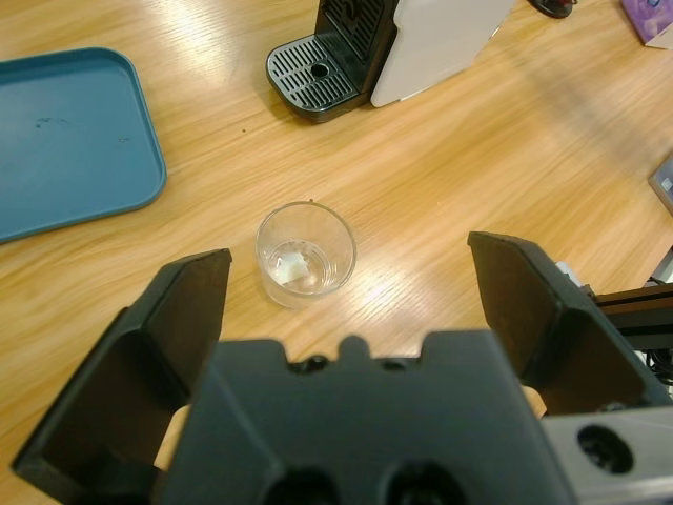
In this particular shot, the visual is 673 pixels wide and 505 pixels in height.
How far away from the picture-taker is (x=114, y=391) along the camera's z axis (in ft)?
0.222

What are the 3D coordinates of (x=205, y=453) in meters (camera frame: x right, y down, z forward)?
(-0.019, 0.025, 0.042)

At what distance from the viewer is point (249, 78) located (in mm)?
335

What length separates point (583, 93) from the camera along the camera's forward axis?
0.474 m

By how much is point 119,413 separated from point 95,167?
0.293m

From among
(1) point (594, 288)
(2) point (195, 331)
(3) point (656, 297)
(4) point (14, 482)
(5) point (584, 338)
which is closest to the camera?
(5) point (584, 338)

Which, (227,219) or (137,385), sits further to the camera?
(227,219)

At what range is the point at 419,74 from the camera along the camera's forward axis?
0.349m

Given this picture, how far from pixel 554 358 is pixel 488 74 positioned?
48.2 cm

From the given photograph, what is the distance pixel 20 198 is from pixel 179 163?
0.129 m

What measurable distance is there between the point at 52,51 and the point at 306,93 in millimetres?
248

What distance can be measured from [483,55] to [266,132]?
13.29 inches

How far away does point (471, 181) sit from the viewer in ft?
1.242

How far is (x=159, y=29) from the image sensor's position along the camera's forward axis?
0.321 metres

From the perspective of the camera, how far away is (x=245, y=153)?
31.5cm

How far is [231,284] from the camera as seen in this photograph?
11.14 inches

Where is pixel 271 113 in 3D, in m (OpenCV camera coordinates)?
(-0.076, -0.170, 0.332)

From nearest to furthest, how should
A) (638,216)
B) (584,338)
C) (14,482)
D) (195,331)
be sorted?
(584,338) < (195,331) < (14,482) < (638,216)

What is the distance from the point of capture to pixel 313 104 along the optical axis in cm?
31.9

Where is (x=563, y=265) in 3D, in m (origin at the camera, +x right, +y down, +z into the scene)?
(0.264, -0.009, 0.374)

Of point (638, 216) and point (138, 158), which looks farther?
point (638, 216)

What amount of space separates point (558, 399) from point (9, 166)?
0.401 meters

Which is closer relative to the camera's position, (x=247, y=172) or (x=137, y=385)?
(x=137, y=385)
